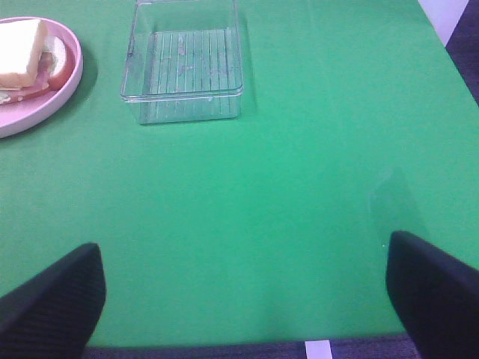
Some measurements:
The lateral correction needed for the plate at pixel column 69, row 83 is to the left.
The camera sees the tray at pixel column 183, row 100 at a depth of 40.8 centimeters.
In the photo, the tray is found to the left of the gripper.
